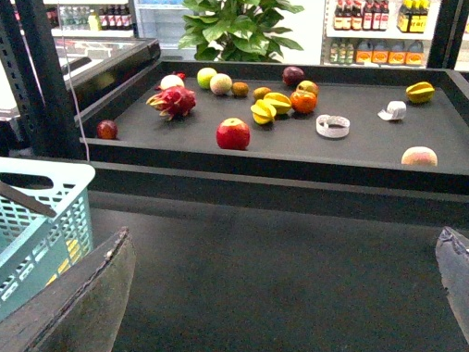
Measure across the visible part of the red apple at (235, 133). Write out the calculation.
Actual size ≈ 8.7 cm
Edge pixels: (216, 133), (249, 133)
Size in the image = 249 - 216 = 33 px
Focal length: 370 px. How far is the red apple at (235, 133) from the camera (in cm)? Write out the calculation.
Distance from the camera = focal length · actual size / size in the image = 370 · 8.7 / 33 = 97.5 cm
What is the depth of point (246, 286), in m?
0.62
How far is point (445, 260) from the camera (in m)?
0.10
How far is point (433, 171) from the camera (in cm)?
79.7
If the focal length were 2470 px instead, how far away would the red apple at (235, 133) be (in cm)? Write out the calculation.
Distance from the camera = focal length · actual size / size in the image = 2470 · 8.7 / 33 = 651.2 cm
